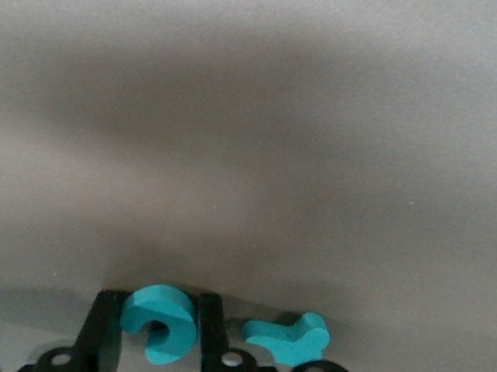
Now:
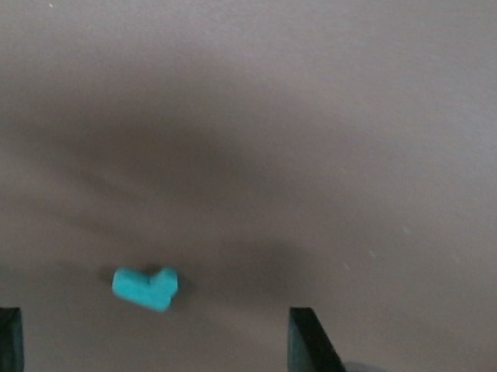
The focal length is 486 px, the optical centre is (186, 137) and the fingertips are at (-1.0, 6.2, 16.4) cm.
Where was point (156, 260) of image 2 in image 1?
[294, 307]
